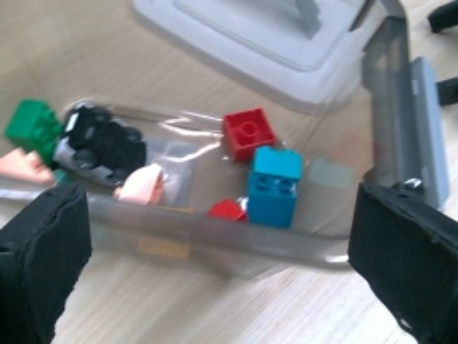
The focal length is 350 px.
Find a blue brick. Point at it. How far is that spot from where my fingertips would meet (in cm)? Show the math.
Where the fingertips would meet: pixel (219, 208), depth ≈ 11.4 cm
Blue brick: pixel (270, 206), depth ≈ 23.7 cm
Ahead = object depth − fingertip depth = 23.7 − 11.4 = 12.3 cm
Right of the fingertips ≈ 4.6 cm
Down from the fingertips ≈ 0.7 cm
Total distance = √(ahead² + right² + down²) = √(12.3² + 4.6² + 0.7²) = 13.2 cm
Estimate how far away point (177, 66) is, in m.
0.326
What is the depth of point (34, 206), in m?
0.084
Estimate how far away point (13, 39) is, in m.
0.231
